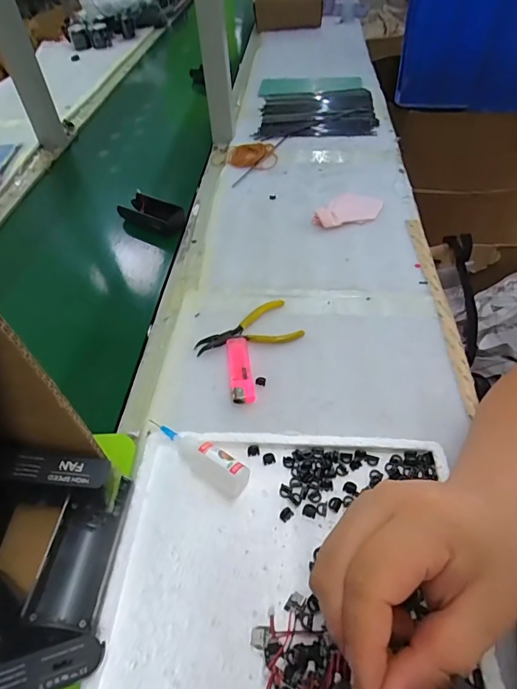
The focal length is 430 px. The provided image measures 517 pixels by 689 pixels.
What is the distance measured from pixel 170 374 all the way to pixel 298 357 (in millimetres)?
135

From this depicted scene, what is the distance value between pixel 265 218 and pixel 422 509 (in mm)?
521

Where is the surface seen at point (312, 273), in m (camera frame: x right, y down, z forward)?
(0.067, -0.088, 0.536)

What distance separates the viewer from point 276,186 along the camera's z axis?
2.240ft

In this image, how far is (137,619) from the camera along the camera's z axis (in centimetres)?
29.0

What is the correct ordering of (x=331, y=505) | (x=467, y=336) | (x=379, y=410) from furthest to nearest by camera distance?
(x=467, y=336), (x=379, y=410), (x=331, y=505)

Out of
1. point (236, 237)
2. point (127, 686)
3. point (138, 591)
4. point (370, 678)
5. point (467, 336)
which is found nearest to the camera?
point (370, 678)

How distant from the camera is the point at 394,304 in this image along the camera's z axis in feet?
1.644

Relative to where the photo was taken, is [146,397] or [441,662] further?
[146,397]

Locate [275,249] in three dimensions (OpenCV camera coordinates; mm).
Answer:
(22, -127, 574)

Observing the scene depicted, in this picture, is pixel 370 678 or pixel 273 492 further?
pixel 273 492

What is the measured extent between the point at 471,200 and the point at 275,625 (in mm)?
1232

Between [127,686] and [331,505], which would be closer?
[127,686]

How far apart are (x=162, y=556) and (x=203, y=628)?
56mm

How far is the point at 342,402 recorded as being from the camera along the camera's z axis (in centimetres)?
41.7

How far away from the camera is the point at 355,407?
16.24 inches

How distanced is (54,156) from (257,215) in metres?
0.479

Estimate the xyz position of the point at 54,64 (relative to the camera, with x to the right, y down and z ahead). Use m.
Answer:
(-0.564, -0.774, 1.182)

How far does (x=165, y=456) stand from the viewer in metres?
0.365

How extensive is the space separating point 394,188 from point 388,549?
62.1 centimetres

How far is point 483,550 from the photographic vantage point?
17.1 centimetres

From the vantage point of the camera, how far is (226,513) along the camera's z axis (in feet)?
1.103

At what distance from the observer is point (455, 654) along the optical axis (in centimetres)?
16.1
